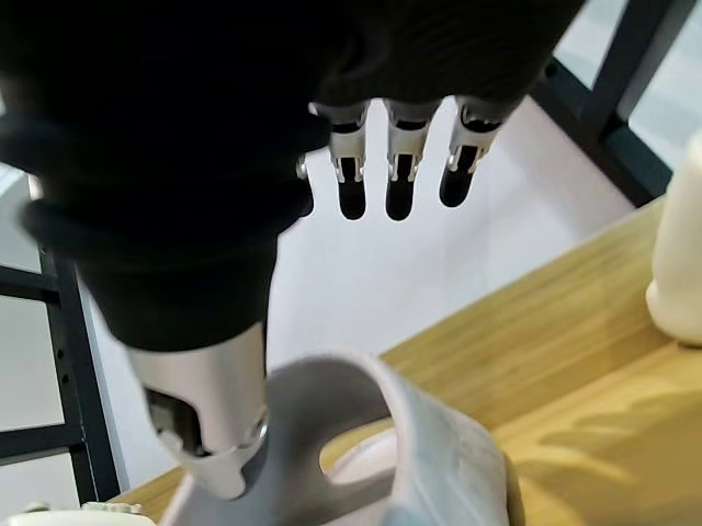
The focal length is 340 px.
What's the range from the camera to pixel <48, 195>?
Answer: About 5.0 centimeters.
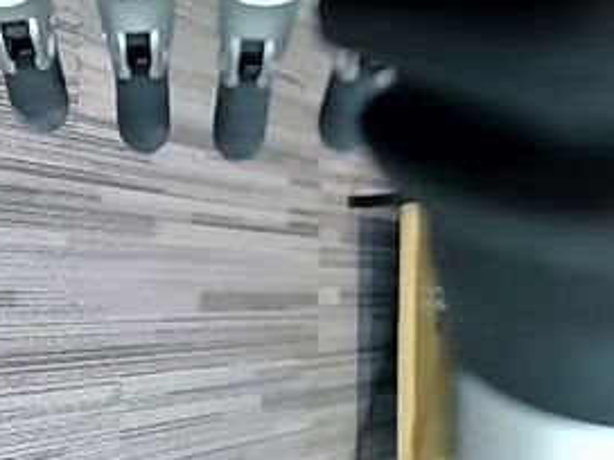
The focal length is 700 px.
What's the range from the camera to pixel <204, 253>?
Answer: About 96.6 centimeters.
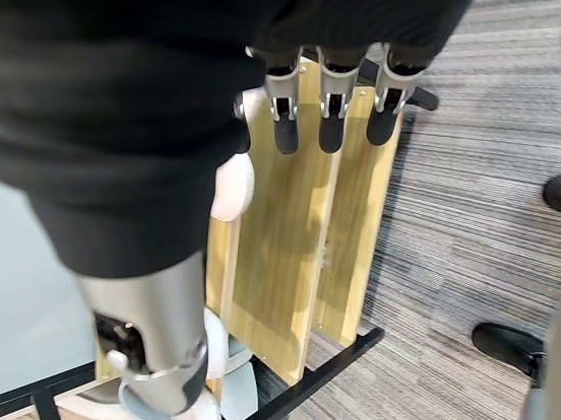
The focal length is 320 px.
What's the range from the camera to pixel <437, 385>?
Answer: About 67.1 centimeters.
